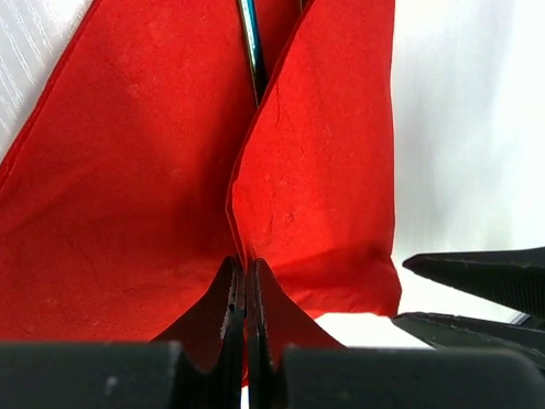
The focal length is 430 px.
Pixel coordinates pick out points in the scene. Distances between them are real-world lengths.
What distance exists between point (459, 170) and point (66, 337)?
0.645 feet

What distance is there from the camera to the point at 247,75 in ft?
0.450

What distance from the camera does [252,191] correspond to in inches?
5.92

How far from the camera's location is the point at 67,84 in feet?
0.360

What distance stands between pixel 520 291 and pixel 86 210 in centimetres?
16.0

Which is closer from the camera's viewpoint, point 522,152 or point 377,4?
point 377,4

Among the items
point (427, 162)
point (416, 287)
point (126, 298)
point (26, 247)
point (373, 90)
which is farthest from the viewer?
point (416, 287)

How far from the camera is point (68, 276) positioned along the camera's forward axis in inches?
5.03

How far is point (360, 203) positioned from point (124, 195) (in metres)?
0.095

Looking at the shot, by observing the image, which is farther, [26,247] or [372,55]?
[372,55]

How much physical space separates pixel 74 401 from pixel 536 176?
12.16 inches

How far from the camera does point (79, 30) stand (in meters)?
0.107

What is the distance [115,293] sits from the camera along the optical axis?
0.139 metres

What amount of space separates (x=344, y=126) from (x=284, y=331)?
97 mm

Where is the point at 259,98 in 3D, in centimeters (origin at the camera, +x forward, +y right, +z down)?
(14.2, -0.4, -3.4)

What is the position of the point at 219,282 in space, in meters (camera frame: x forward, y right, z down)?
(0.116, -0.014, 0.021)

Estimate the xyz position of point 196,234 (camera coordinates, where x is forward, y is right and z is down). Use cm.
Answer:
(14.6, -2.6, 1.0)

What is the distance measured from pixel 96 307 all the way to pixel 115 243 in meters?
0.023

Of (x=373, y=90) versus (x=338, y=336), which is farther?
(x=338, y=336)

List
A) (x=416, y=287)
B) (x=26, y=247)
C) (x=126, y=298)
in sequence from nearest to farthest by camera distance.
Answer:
(x=26, y=247) < (x=126, y=298) < (x=416, y=287)

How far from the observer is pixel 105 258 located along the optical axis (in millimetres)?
132

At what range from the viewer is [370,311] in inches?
7.85

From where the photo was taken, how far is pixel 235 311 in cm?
9.8
